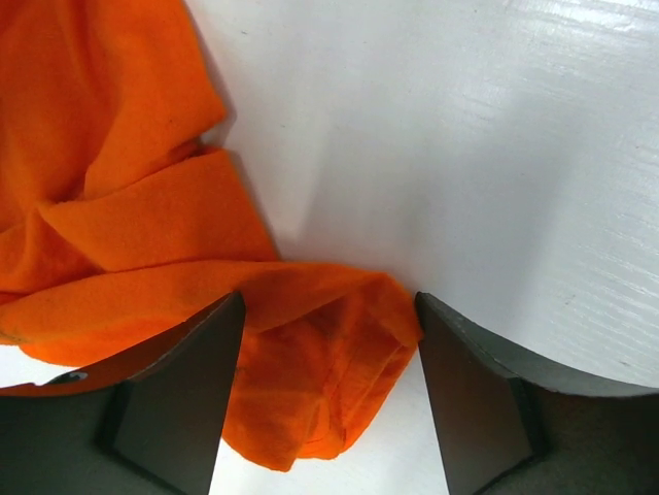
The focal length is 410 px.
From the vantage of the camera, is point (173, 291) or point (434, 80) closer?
point (434, 80)

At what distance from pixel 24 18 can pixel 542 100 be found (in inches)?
8.50

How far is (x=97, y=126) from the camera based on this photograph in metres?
0.184

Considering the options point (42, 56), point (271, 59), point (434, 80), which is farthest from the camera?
point (42, 56)

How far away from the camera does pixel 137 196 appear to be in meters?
0.147

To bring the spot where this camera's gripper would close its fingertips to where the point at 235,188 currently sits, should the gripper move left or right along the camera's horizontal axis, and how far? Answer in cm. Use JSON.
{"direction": "left", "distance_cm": 3.7}

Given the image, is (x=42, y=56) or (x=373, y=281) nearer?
(x=373, y=281)

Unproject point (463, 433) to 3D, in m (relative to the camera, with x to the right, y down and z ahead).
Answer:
(0.031, 0.043, 0.095)

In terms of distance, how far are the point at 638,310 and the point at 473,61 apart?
0.087 metres

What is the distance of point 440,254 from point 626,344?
0.062 metres

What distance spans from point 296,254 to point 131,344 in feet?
0.266

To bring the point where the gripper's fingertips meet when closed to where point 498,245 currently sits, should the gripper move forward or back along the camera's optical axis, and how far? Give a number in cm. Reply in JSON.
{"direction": "back", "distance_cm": 2.0}

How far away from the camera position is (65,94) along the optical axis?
182 mm

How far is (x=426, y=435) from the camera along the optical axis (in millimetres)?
171

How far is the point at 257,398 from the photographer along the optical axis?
0.156 meters

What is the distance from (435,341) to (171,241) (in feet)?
0.332

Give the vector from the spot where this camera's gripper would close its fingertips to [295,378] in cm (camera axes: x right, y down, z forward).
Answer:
(-1.3, 3.2, 1.1)

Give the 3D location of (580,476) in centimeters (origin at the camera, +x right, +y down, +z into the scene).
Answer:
(3.5, 3.1, 5.6)

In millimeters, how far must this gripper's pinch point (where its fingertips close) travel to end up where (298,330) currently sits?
23

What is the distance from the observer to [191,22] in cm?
15.2

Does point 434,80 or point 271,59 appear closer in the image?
point 434,80

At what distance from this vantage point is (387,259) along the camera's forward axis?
0.491 ft

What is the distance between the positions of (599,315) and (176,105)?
0.162 metres

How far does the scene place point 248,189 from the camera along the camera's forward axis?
0.552ft

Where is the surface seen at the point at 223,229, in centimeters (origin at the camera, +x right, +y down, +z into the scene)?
(-4.2, -1.0, 16.0)

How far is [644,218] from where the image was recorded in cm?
10.9

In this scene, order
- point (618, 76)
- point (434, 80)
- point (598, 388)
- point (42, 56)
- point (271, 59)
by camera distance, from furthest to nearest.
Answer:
point (42, 56) > point (271, 59) > point (434, 80) > point (618, 76) > point (598, 388)
